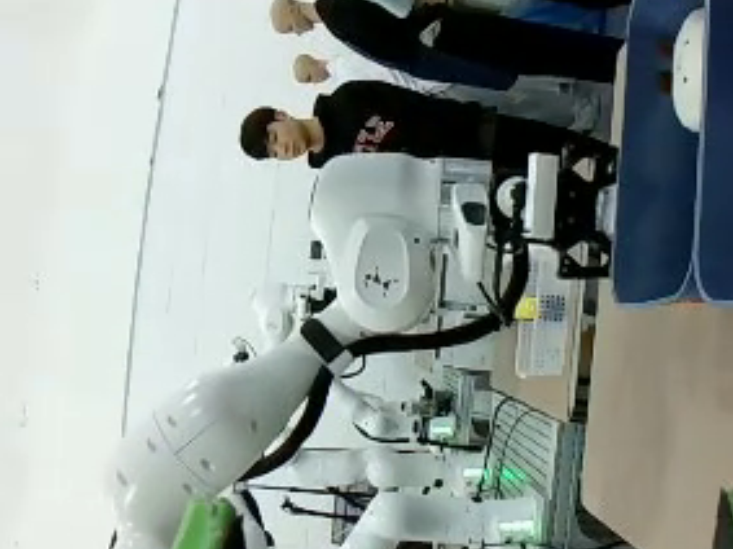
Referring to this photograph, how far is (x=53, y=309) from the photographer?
440.2 cm

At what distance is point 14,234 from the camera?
4.40 m

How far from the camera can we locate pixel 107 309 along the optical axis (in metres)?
4.44

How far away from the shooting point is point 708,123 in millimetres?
564

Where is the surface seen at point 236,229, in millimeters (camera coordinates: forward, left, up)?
(4567, 636, 221)

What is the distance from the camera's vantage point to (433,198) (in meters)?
0.89

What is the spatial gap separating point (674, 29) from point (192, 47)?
410.2 centimetres

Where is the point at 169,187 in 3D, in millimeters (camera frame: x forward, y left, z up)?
(4533, 969, 423)

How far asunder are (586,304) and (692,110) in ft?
4.37

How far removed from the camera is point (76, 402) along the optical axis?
14.368 feet

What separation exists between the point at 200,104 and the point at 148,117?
0.27 meters

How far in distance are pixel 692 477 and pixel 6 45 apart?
4.46 metres

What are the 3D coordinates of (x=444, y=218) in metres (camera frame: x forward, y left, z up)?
(0.881, -0.073, 0.053)

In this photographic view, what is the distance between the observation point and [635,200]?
2.495ft

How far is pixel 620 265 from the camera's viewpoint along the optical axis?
2.471ft

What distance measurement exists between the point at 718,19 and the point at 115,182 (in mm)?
4202

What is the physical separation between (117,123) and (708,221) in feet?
14.03

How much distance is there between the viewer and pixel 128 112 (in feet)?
14.86
